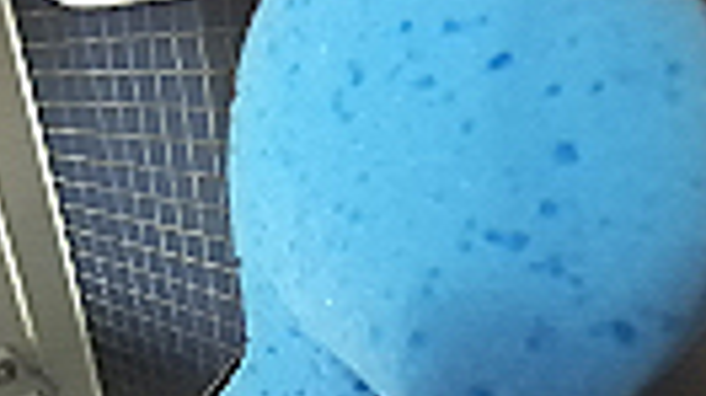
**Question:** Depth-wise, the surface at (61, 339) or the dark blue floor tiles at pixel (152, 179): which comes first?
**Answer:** The dark blue floor tiles at pixel (152, 179).

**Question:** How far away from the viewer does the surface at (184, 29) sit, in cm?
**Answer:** About 64.2 centimeters.

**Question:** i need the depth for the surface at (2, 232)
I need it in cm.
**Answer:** 88.7 centimeters.

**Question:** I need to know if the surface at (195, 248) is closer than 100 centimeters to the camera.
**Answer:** yes

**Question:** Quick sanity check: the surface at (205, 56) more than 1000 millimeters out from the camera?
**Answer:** no

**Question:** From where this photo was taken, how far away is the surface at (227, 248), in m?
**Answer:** It's roughly 0.735 meters from the lens.

